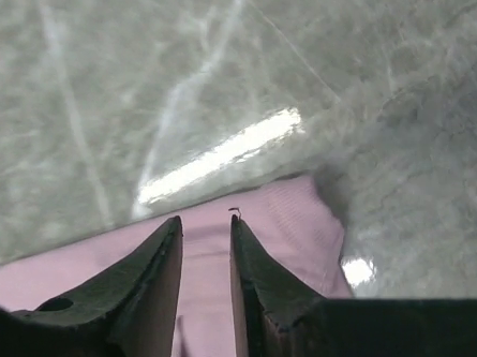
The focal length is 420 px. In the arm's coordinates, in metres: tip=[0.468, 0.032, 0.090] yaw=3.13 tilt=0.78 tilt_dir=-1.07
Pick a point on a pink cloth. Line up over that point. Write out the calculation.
Pink cloth: at (295, 226)
Spot straight below the gripper: (272, 185)
Error right in the picture ≈ 0.013 m
Error up in the picture ≈ -0.020 m
Picture right, in the arm's axes = (cos(yaw), sin(yaw)) = (cos(3.13), sin(3.13)) = (-1.000, 0.012)
Picture up, in the arm's axes = (-sin(yaw), cos(yaw)) = (-0.012, -1.000)
Move = error right · picture right + error up · picture up = 0.013 · (-1.000, 0.012) + (-0.020) · (-0.012, -1.000) = (-0.013, 0.020) m
Target = tip + move = (0.468, 0.032) + (-0.013, 0.020) = (0.455, 0.052) m
Length of the move = √((-0.013)² + 0.020²) = 0.024 m
Lined up to begin with (within 0.02 m)? 0.024 ≥ 0.02, so no
